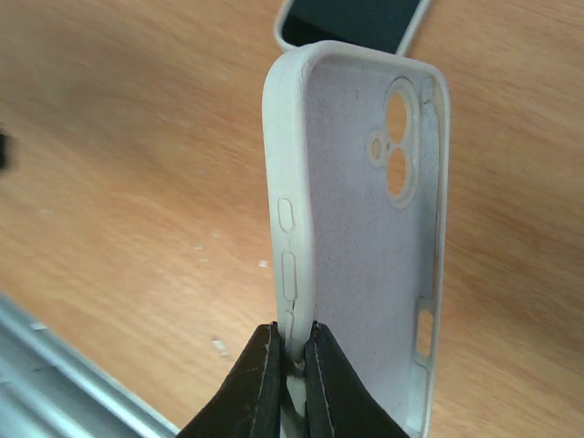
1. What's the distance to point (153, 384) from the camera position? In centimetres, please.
21.7
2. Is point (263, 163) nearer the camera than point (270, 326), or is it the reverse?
point (270, 326)
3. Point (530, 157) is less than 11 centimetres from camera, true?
no
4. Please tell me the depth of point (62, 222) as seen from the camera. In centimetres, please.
23.9
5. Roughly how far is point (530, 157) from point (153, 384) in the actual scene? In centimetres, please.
24.9
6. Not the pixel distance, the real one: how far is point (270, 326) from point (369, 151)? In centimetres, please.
5.9
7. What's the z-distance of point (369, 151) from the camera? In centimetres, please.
11.0
